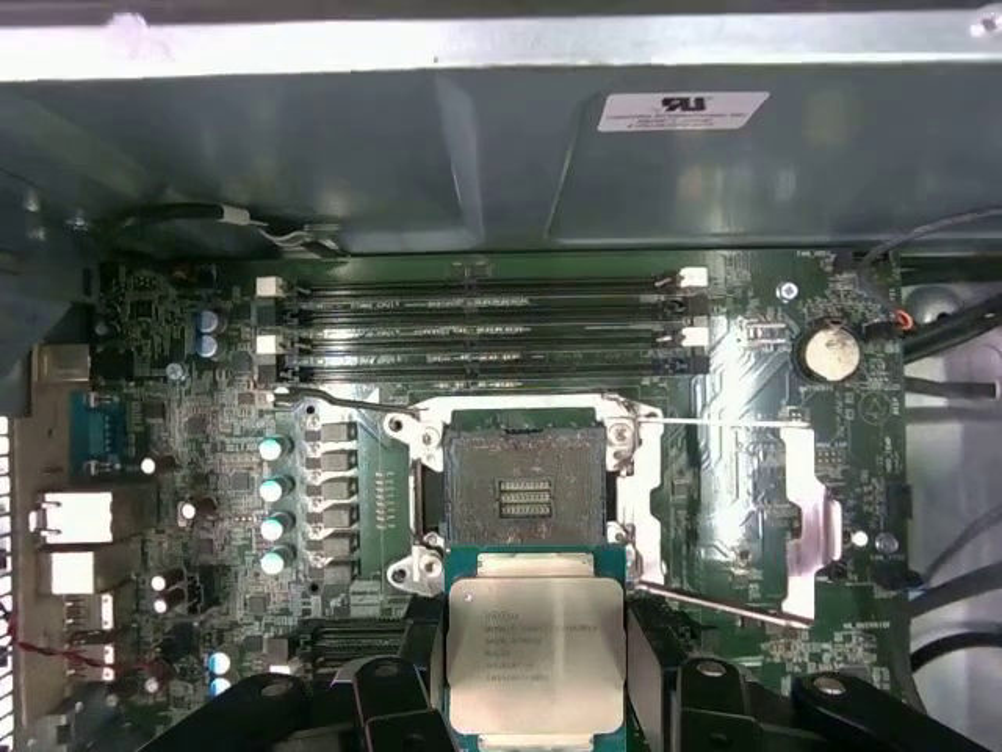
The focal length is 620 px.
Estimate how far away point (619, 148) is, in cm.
13.9
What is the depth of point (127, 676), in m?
0.221
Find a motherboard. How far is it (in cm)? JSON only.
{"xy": [284, 434], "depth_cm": 23.1}
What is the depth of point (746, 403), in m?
0.231
